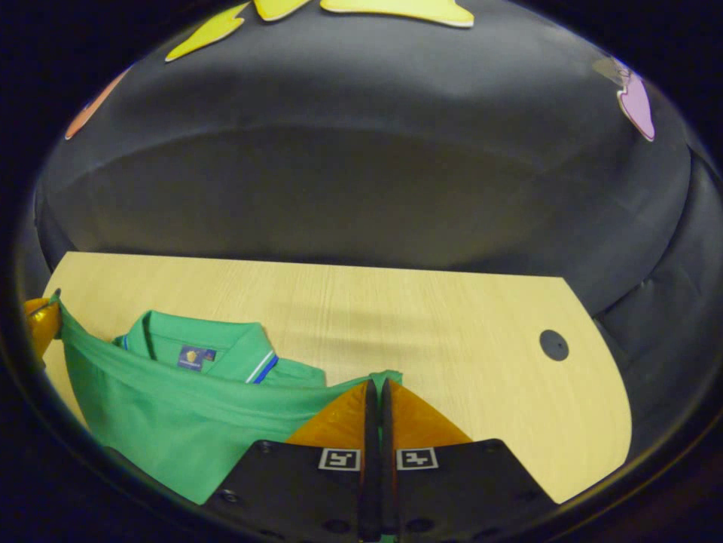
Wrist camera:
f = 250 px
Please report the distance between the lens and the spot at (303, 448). Depth: 62 mm.
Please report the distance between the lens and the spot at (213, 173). Depth: 206 mm.
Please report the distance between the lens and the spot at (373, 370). Depth: 198 mm.
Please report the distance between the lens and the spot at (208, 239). Depth: 271 mm.
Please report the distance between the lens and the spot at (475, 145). Depth: 192 mm.
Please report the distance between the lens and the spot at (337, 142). Depth: 196 mm.
